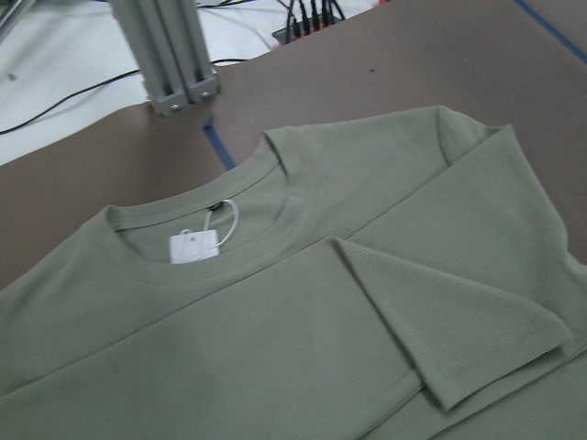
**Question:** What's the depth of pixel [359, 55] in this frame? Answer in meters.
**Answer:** 0.461

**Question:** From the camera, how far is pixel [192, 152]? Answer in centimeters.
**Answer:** 40.7

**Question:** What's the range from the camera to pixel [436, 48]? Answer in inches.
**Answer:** 18.4

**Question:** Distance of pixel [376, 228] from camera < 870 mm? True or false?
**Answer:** true

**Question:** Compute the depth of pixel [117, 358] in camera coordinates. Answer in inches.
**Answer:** 12.8

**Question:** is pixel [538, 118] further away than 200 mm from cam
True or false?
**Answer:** true

